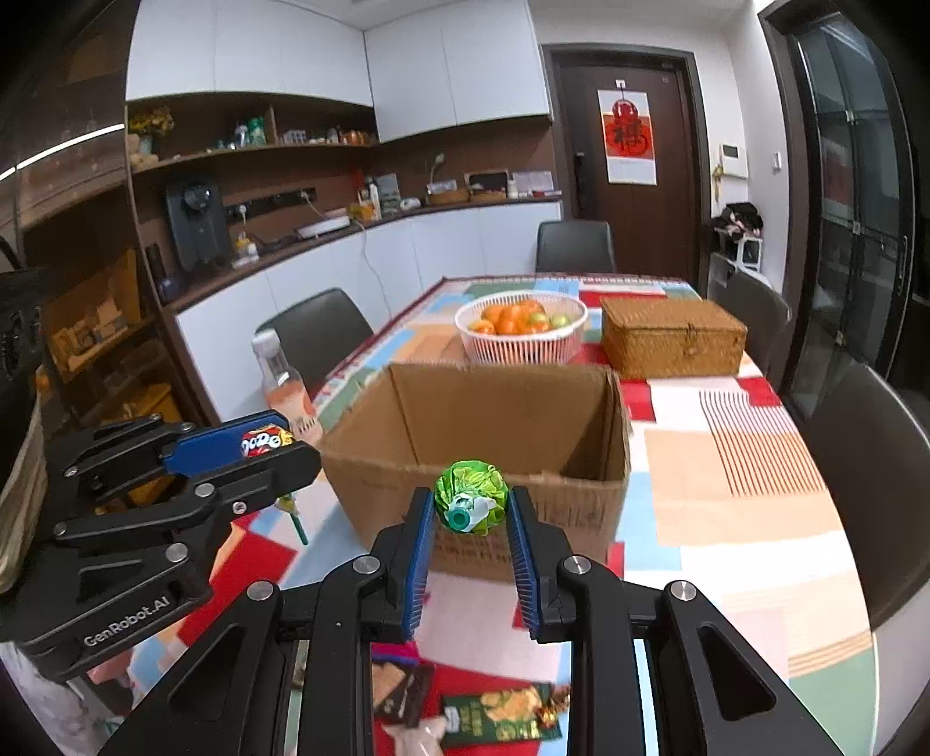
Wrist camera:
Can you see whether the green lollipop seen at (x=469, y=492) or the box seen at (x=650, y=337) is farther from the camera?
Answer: the box
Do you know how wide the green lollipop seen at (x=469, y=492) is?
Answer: 0.9 in
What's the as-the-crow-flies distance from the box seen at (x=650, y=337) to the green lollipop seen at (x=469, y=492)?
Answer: 20.1 in
